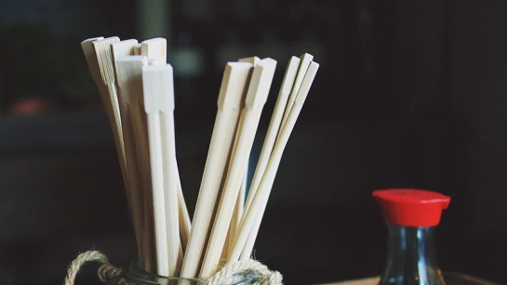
### Estimate the distance between the camera and the point at 429,274. (in cm)
I'd estimate 70.0 cm.

### Say how far the soy sauce bottle seen at 409,270 is from the bamboo chopstick seen at 129,145. (in cm)
About 22.2 cm, straight-line.

### I need the depth offset of the soy sauce bottle seen at 409,270 relative to the bamboo chopstick seen at 129,145, please. (in cm)
The soy sauce bottle seen at 409,270 is 10.0 cm farther back.

### Range to the point at 241,223 (cm)?
61.9 cm.

### What's the distance to the point at 412,204 from the camera position (cm)?
Approximately 66.0 cm.

